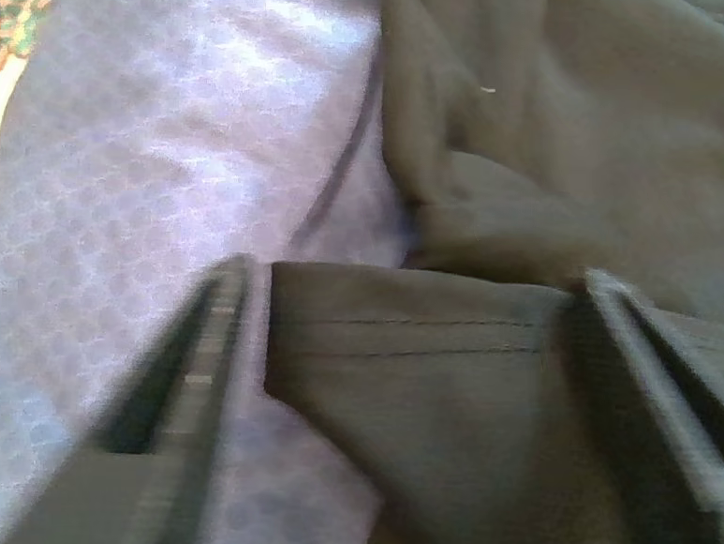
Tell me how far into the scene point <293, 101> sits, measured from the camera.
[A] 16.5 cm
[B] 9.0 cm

[A]

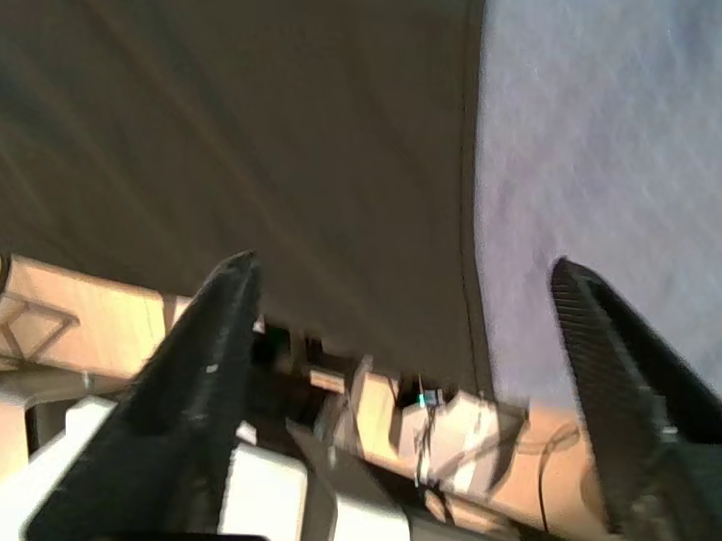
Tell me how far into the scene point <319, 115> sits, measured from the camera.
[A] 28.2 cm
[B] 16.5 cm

[B]

